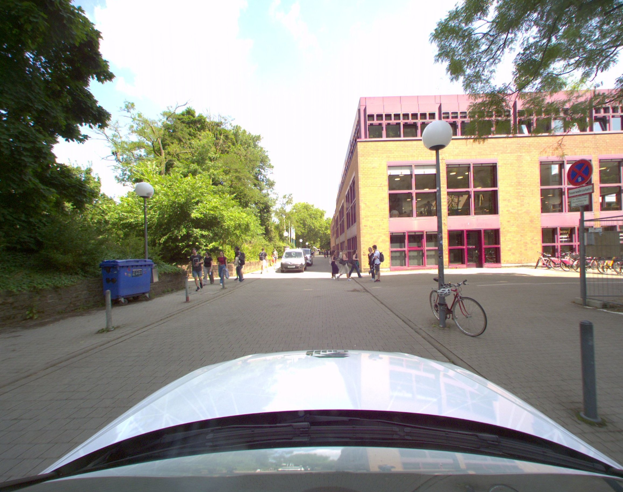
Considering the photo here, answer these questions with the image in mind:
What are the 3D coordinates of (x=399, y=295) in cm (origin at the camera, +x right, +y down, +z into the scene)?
(290, 163, 844)

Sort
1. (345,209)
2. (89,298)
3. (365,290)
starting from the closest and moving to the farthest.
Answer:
1. (89,298)
2. (365,290)
3. (345,209)

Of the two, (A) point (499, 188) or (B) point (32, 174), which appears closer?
(B) point (32, 174)

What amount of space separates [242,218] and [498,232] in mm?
18087

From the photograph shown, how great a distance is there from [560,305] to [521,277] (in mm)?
7427

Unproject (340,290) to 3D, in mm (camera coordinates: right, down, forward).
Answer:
(1167, 1753, 10265)

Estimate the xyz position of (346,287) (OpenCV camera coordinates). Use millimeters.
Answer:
(1544, 1773, 11257)

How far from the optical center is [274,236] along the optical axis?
5092 cm

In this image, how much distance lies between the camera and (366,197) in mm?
18171

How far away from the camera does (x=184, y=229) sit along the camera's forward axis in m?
16.7

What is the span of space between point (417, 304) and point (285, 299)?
4015mm

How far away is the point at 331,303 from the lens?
7563 millimetres

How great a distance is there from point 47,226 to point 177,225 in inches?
379

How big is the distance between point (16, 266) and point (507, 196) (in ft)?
78.7

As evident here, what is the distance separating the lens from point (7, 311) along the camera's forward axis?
604cm

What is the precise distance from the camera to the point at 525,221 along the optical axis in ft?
57.7

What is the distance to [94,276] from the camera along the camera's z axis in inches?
313

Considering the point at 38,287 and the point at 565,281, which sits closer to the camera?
the point at 38,287

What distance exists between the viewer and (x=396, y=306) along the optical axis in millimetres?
6902

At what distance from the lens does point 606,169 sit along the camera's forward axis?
2005 cm

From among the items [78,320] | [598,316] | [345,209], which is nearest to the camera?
[598,316]

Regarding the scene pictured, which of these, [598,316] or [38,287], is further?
[38,287]

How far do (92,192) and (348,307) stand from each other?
9377 millimetres
